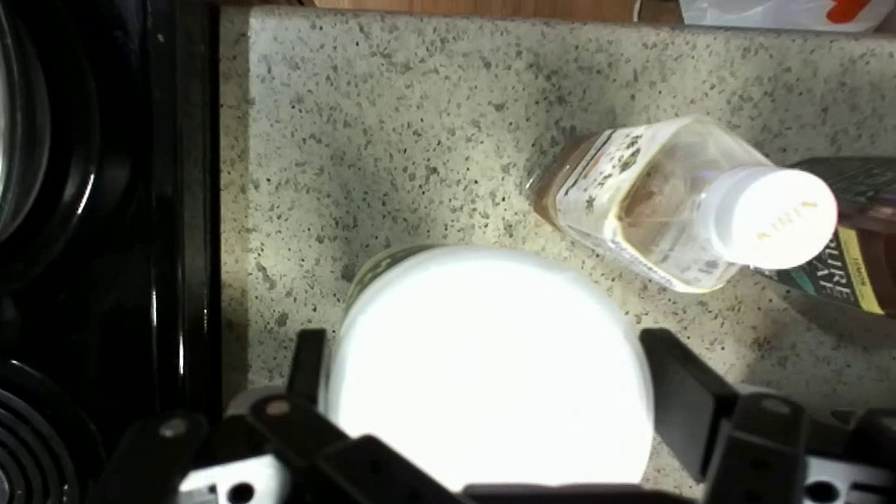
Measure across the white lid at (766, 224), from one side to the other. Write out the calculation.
Physical span: about 3.0 cm
Opposite edges: (761, 267), (773, 166)
Apparent span = sqrt((773 - 761)^2 + (267 - 166)^2) = 102 px
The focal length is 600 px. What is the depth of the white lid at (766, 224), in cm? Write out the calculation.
Distance = focal length * physical span / apparent span = 600 * 3.0 / 102 = 17.6 cm
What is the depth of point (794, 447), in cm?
10.1
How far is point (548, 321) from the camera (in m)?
0.155
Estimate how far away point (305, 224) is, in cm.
40.2
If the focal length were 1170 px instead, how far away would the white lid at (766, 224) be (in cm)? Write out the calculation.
Distance = focal length * physical span / apparent span = 1170 * 3.0 / 102 = 34.4 cm
